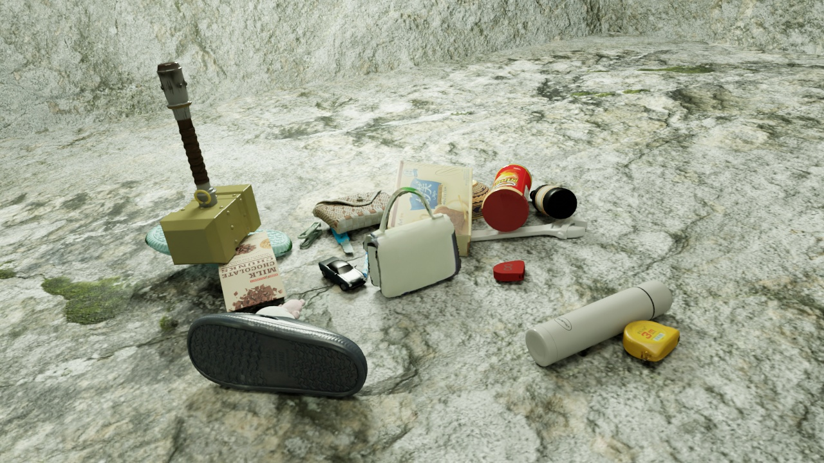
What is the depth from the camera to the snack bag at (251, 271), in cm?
103.0
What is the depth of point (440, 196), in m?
1.11
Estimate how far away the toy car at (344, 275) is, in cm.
104.4
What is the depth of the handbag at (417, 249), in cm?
98.4
